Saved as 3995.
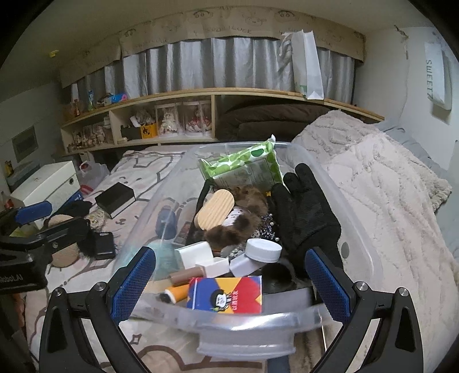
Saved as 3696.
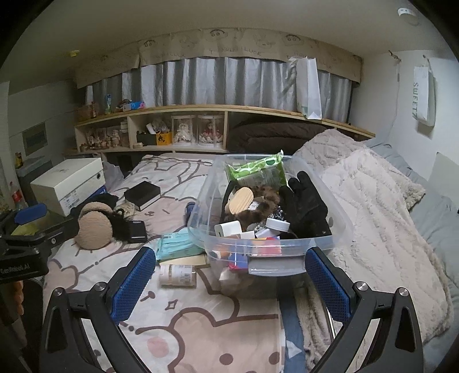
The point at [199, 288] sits 35 centimeters from the camera.
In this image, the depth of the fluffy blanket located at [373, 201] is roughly 38 centimeters.
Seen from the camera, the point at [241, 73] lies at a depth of 107 centimeters.
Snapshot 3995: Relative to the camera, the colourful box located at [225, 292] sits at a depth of 18 centimeters.
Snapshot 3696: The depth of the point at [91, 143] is 117 centimeters.
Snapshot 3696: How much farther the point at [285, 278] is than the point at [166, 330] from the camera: 11 centimeters.
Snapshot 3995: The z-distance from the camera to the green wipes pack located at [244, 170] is 36 centimeters.
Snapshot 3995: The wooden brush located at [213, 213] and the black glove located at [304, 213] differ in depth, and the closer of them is the black glove.
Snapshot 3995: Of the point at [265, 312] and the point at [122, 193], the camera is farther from the point at [122, 193].
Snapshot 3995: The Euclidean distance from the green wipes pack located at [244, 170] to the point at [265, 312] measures 26 centimeters.
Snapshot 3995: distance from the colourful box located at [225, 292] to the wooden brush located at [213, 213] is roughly 16 centimeters
